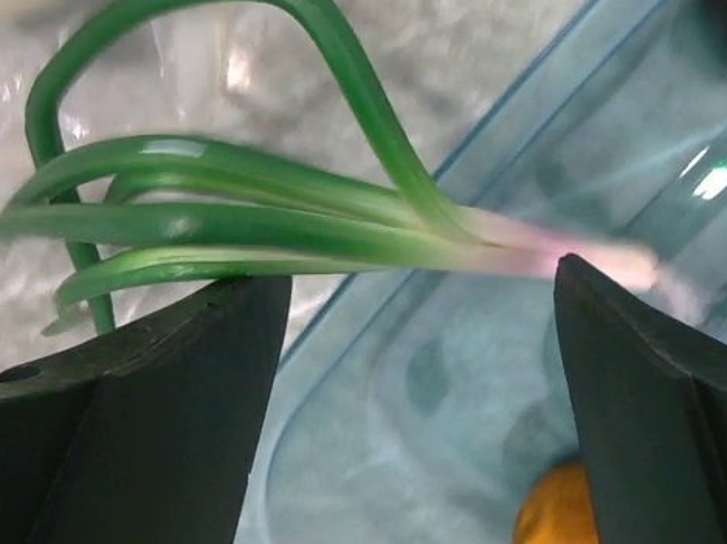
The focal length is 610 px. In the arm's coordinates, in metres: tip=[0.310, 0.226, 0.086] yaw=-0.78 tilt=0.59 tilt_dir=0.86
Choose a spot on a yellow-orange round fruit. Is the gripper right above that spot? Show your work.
Yellow-orange round fruit: at (554, 527)
Going straight down, the gripper lands at: (436, 183)
Error right in the picture ≈ 0.045 m
Error up in the picture ≈ -0.123 m
Picture right, in the arm's axes = (cos(yaw), sin(yaw)) = (cos(-0.78), sin(-0.78)) = (0.711, -0.703)
Picture up, in the arm's axes = (-sin(yaw), cos(yaw)) = (0.703, 0.711)
Move = error right × picture right + error up × picture up = 0.045 × (0.711, -0.703) + (-0.123) × (0.703, 0.711) = (-0.054, -0.119) m
Target = tip + move = (0.310, 0.226) + (-0.054, -0.119) = (0.256, 0.107) m
Distance to move = √((-0.054)² + (-0.119)²) = 0.131 m
Lined up (within 0.02 m)? 0.131 ≥ 0.02, so no
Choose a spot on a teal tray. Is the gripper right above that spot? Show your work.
Teal tray: at (419, 416)
Going straight down, the gripper lands at: (436, 183)
Error right in the picture ≈ -0.007 m
Error up in the picture ≈ -0.100 m
Picture right, in the arm's axes = (cos(yaw), sin(yaw)) = (cos(-0.78), sin(-0.78)) = (0.711, -0.703)
Picture up, in the arm's axes = (-sin(yaw), cos(yaw)) = (0.703, 0.711)
Move = error right × picture right + error up × picture up = -0.007 × (0.711, -0.703) + (-0.100) × (0.703, 0.711) = (-0.075, -0.066) m
Target = tip + move = (0.310, 0.226) + (-0.075, -0.066) = (0.235, 0.160) m
Distance to move = √((-0.075)² + (-0.066)²) = 0.100 m
Lined up (within 0.02 m)? 0.100 ≥ 0.02, so no
